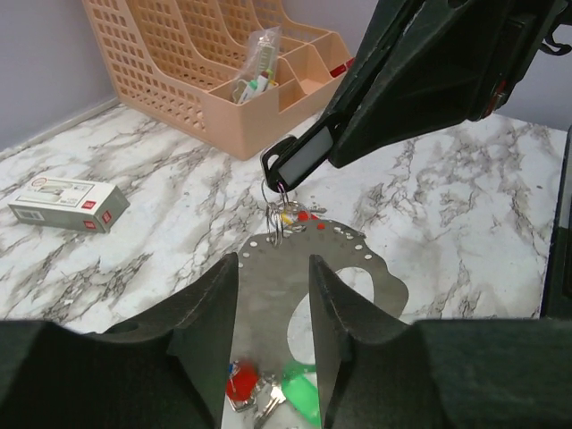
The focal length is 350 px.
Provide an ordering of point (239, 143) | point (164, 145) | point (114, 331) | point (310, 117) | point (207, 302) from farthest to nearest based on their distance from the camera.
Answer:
point (310, 117) → point (164, 145) → point (239, 143) → point (207, 302) → point (114, 331)

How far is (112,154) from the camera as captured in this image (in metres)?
0.525

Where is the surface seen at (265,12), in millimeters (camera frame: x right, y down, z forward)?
(-48, -423, 714)

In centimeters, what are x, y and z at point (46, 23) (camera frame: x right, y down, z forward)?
(-36.6, -29.5, 52.4)

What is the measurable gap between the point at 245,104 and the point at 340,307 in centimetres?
41.1

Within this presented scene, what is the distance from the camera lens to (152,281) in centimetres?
36.2

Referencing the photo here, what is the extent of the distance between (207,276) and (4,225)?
0.439 m

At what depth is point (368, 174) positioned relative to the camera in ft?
1.610

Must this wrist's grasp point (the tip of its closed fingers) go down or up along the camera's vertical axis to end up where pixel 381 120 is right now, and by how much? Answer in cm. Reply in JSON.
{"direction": "up", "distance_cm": 6.4}

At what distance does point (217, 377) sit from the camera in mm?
105

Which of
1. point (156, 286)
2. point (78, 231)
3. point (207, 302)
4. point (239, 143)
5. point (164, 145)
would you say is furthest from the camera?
point (164, 145)

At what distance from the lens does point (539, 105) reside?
0.594m

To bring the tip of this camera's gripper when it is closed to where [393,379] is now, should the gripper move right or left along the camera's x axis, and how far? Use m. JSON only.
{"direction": "right", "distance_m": 0.020}

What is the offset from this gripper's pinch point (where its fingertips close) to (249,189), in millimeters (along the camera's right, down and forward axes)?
(-45, -59, 319)

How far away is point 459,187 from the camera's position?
1.549ft

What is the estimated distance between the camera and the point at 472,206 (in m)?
0.444

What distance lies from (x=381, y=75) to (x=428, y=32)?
2.4cm

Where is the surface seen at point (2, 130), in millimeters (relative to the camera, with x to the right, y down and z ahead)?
(-440, -136, 531)

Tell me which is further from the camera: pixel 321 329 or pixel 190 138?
pixel 190 138

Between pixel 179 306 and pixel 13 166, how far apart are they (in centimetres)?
56.4

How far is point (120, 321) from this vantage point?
1.084 ft

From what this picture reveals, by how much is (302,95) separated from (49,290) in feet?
1.460

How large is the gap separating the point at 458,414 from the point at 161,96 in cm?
60.3

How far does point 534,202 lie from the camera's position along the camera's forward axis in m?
0.450

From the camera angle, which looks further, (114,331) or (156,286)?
(156,286)

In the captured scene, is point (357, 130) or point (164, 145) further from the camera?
point (164, 145)

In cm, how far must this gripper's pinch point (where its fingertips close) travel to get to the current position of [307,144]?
5.4
